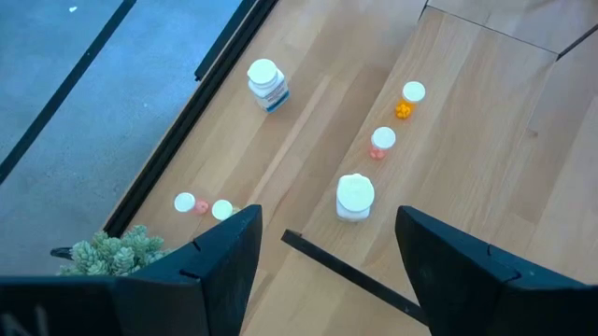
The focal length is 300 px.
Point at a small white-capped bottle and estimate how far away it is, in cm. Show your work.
Pixel: (268, 87)
Edges: (253, 92), (283, 76)
Apparent size = sqrt((283 - 253)^2 + (92 - 76)^2) = 34 px
Physical size ≈ 5.0 cm
Depth = focal length * physical size / apparent size = 300 * 5.0 / 34 = 44.1 cm
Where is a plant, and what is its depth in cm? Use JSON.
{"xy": [110, 256], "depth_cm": 34.0}
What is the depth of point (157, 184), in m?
0.49
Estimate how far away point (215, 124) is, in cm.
50.2
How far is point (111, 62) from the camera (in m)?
1.56
